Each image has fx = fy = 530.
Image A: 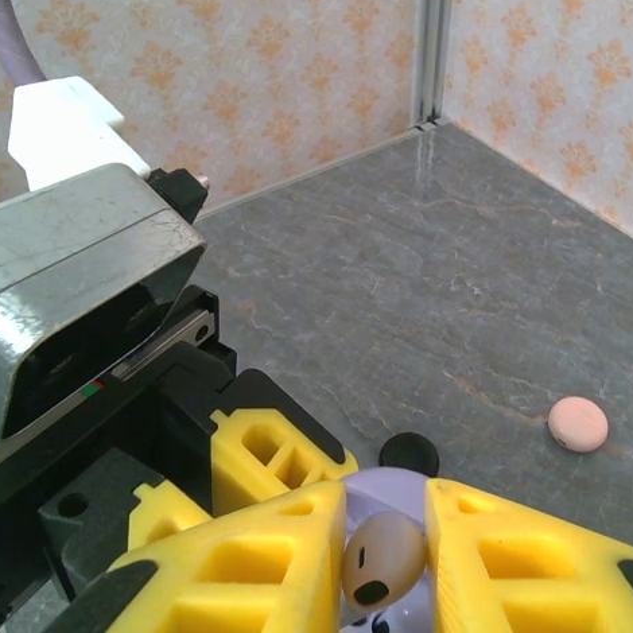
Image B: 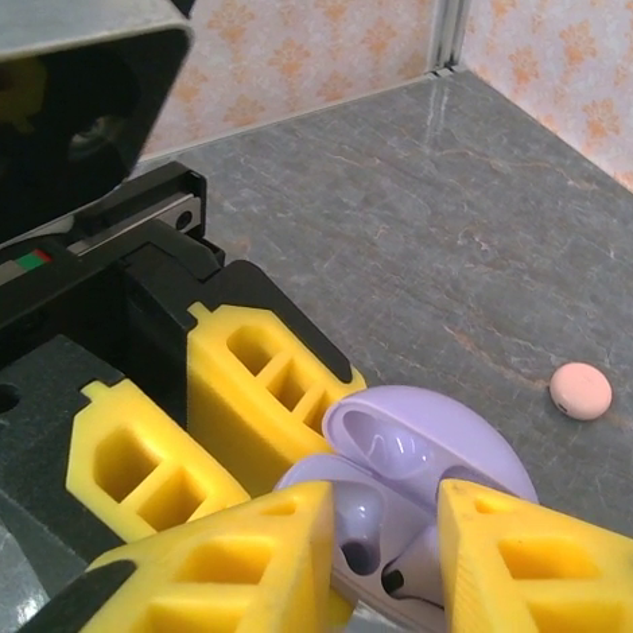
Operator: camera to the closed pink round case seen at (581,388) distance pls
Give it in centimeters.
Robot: about 42.9 cm
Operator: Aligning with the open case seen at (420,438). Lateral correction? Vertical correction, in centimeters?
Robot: right 0.6 cm, up 0.7 cm
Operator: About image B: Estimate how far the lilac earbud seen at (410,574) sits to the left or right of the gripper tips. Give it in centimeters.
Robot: right 0.4 cm
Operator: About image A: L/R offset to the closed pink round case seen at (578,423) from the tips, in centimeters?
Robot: right 16.4 cm
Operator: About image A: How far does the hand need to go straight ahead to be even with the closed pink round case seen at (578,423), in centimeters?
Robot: about 29.0 cm
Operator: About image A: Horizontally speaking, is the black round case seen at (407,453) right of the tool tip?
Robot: yes
